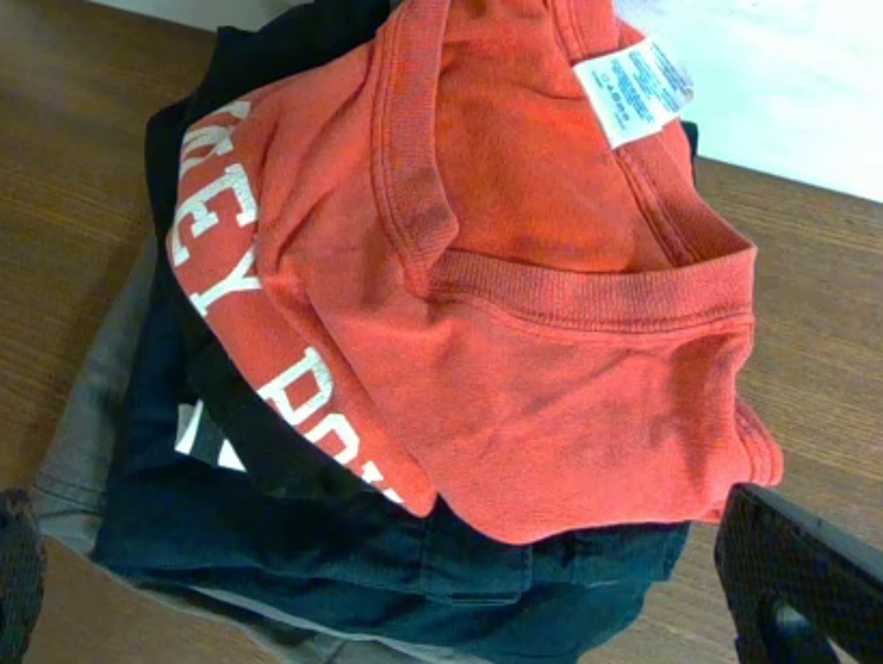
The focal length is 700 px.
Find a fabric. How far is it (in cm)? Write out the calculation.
Pixel: (466, 274)
Endpoints: (371, 43), (578, 527)
Span in the image = sqrt((578 - 371)^2 + (527 - 43)^2) = 526 px
Physical span ≈ 17.8 cm
Distance = focal length * physical span / span in the image = 700 * 17.8 / 526 = 23.7 cm
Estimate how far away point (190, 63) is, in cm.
43.5
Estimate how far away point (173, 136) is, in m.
0.292
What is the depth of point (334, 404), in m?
0.239
